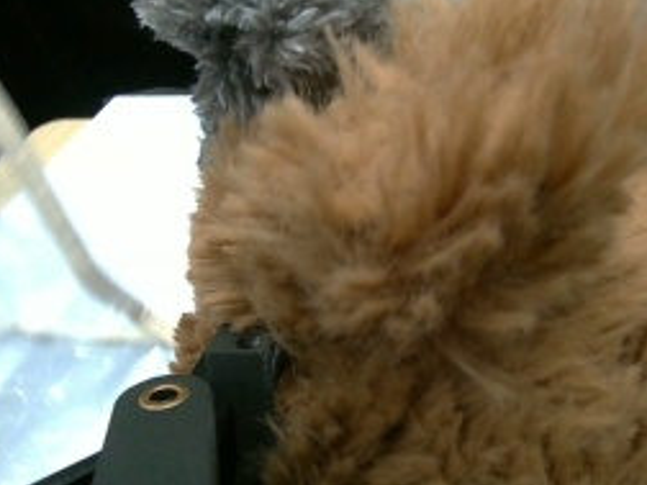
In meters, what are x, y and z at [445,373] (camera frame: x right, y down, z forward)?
(0.016, 0.017, 0.072)

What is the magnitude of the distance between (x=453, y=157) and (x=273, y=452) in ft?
0.156

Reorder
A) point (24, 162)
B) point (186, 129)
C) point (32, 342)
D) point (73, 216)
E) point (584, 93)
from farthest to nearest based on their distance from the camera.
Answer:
point (186, 129)
point (73, 216)
point (32, 342)
point (24, 162)
point (584, 93)

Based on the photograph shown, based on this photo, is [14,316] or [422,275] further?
[14,316]

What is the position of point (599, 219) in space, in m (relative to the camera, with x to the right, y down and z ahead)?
(0.035, -0.003, 0.066)

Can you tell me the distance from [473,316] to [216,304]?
0.041m

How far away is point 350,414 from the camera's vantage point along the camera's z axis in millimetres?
75

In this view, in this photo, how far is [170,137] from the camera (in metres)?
0.476

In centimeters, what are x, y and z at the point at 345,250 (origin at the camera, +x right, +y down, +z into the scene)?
(0.3, 0.1, 7.3)

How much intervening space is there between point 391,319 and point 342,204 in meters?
0.016

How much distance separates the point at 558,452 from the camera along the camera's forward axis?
0.223ft

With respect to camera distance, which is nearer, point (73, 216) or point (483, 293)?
point (483, 293)

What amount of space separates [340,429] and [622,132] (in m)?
0.053

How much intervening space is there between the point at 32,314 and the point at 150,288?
0.070 metres

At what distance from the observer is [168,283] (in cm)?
35.1

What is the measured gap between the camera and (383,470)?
0.236ft

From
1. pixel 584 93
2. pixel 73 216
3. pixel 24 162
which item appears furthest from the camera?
pixel 73 216

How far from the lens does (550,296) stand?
6.8 centimetres

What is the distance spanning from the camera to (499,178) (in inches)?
2.62

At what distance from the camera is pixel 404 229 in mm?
70

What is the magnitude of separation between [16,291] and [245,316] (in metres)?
0.338

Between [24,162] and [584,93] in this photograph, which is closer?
[584,93]

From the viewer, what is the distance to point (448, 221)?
0.224 feet
